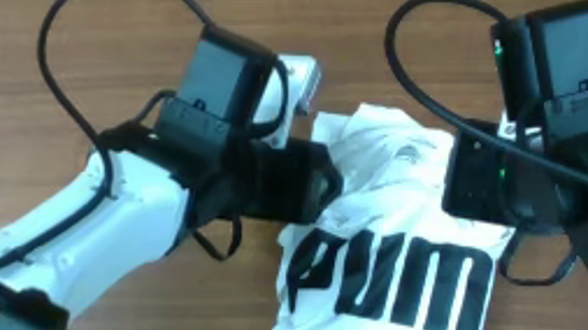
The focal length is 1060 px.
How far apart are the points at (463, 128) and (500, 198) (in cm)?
5.8
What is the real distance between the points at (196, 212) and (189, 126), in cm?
7.2
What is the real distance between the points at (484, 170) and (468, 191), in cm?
1.8
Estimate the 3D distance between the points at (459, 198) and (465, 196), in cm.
0.5
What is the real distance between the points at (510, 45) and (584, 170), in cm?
11.2
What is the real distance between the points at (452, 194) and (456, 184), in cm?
0.7
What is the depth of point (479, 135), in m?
0.71
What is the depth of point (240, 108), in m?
0.73
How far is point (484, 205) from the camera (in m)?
0.72
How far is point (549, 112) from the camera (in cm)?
59.0
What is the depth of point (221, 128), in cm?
71.1
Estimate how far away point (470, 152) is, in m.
0.72
